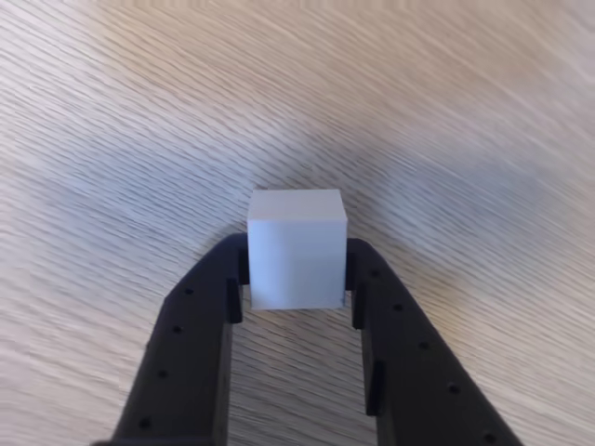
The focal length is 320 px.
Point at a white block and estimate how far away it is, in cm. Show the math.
Location: (297, 248)
Edges: (248, 249), (346, 249)
Apparent span = 346 - 248 = 98 px
Physical span ~ 3.2 cm
Depth = focal length * physical span / apparent span = 320 * 3.2 / 98 = 10.4 cm
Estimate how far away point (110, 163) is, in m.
0.117
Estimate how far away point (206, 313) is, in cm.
8.8
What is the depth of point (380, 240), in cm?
13.7
